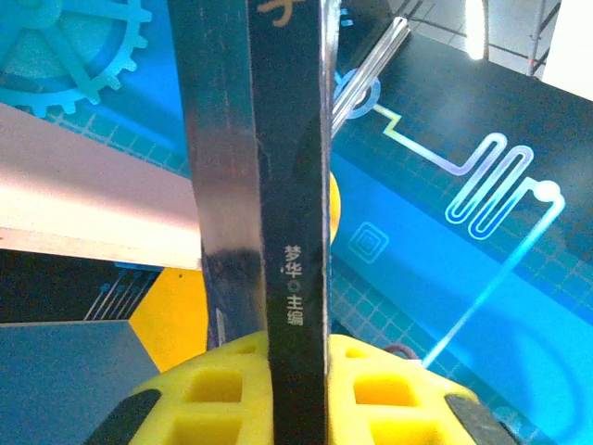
Need the closer of pixel (149, 286) and pixel (159, 117) to the camera.
1: pixel (159, 117) 2: pixel (149, 286)
-> 1
is pixel (241, 129) further away than 0.15 m from cam
1: Yes 2: No
-> 2
How far off is pixel (159, 117) from pixel (149, 286)?
1: 0.974 m 2: 0.265 m 3: 0.409 m 4: 0.631 m
-> 3
Depth-wise, pixel (114, 173) or pixel (518, 60): which comes first?
1: pixel (518, 60) 2: pixel (114, 173)
-> 2
nearer the camera? pixel (396, 27) or pixel (148, 184)
1: pixel (148, 184) 2: pixel (396, 27)
-> 1
Based on this photo, what's the distance between pixel (241, 129) and pixel (518, 60)?
1: 7.067 m 2: 3.822 m
-> 2
distance pixel (114, 173) and pixel (396, 27)
1: 1.119 m 2: 0.772 m
-> 2
